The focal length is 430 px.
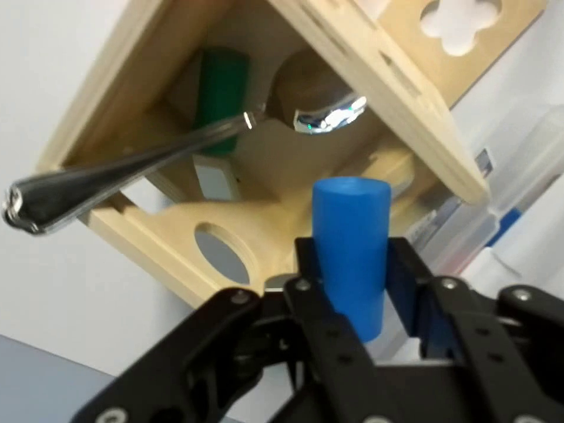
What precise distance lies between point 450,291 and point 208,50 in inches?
7.68

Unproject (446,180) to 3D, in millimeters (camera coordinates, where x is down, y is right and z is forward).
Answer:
(-11, 60, 159)

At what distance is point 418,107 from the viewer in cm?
15.3

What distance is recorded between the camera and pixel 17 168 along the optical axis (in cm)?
33.4

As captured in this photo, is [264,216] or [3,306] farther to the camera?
[3,306]

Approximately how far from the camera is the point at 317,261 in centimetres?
14.6

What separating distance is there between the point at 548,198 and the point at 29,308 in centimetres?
44.3

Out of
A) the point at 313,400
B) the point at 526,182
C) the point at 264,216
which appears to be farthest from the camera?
the point at 264,216

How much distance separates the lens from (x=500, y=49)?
0.876ft

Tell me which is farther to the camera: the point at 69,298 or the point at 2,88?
the point at 69,298

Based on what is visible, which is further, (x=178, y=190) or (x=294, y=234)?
(x=294, y=234)

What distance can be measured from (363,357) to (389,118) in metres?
0.09

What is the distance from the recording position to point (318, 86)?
24.5 centimetres

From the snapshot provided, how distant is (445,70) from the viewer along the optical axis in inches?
10.83

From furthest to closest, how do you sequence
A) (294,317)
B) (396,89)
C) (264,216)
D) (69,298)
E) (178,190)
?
(69,298) → (264,216) → (178,190) → (396,89) → (294,317)

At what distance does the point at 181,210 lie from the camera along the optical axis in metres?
0.23

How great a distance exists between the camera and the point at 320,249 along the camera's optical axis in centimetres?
16.5

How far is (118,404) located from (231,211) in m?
0.19

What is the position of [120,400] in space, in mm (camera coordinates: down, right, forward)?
(37, -31, 83)

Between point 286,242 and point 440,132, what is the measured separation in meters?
0.14

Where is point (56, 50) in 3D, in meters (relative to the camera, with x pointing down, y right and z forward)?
(-0.106, -0.150, 0.284)

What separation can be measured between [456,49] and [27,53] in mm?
279

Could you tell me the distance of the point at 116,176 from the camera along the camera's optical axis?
183mm
